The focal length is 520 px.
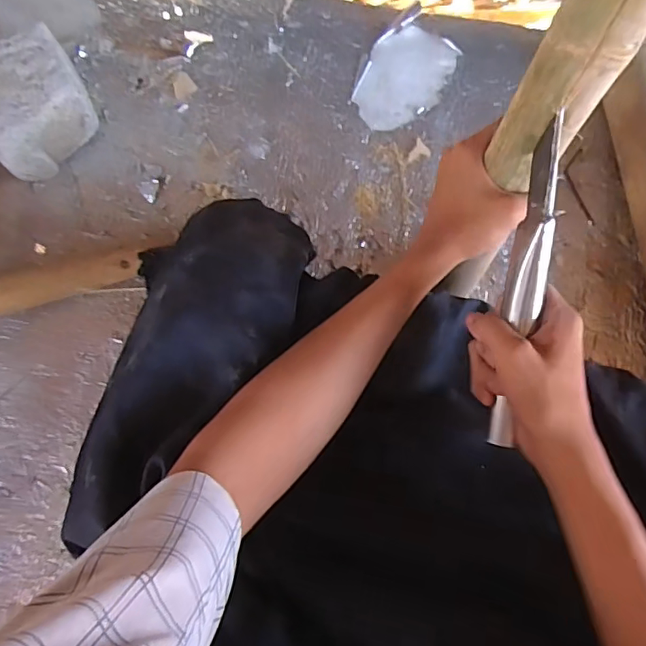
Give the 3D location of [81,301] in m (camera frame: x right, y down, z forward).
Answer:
(-0.267, -0.025, 0.575)

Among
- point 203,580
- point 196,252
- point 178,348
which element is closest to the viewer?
point 203,580

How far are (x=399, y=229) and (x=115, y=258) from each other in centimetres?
32.0

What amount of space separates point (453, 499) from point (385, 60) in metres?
0.532

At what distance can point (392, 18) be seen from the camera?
67.2cm

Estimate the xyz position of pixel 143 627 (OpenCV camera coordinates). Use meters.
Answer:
(-0.082, 0.139, 0.246)

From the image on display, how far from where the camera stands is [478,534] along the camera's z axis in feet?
1.419

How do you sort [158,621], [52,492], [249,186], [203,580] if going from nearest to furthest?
[158,621], [203,580], [52,492], [249,186]

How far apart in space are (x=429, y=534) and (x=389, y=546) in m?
0.035

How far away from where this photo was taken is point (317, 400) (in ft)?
1.338

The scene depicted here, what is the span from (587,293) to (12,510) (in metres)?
0.655

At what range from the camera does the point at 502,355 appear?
380 mm

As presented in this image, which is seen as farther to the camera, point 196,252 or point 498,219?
point 196,252

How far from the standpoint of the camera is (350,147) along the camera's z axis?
2.078ft

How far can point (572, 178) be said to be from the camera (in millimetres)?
623

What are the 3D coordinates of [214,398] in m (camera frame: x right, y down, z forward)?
(-0.086, 0.060, 0.417)

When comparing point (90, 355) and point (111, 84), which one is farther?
point (111, 84)

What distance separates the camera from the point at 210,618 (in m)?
0.296

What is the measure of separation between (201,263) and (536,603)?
0.387 meters

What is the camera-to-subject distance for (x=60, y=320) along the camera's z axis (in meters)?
0.570

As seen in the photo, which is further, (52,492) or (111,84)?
(111,84)

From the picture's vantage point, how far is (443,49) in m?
0.655

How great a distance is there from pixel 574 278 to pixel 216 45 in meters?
0.528
